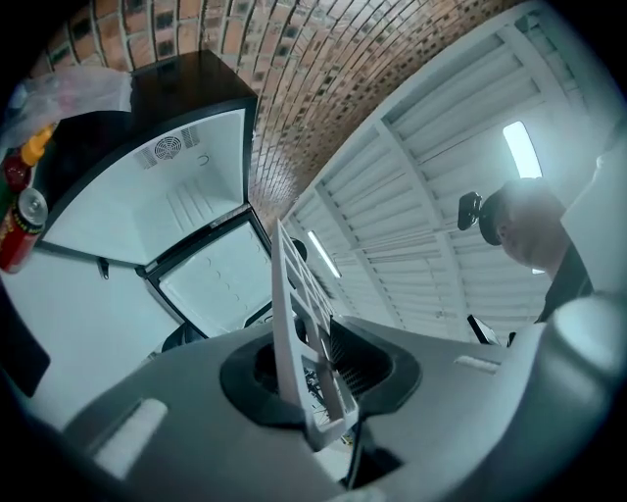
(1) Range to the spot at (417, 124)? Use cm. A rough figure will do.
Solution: Roughly 101 centimeters
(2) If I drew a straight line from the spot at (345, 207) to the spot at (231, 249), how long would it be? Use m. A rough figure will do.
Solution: Roughly 2.24 meters
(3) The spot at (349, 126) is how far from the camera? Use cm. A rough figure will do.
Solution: Roughly 104 centimeters
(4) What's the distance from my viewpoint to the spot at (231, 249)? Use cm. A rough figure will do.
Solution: Roughly 50 centimeters
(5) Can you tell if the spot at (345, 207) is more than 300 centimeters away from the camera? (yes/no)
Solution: No
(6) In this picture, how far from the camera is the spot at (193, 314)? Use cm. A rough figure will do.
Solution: Roughly 41 centimeters
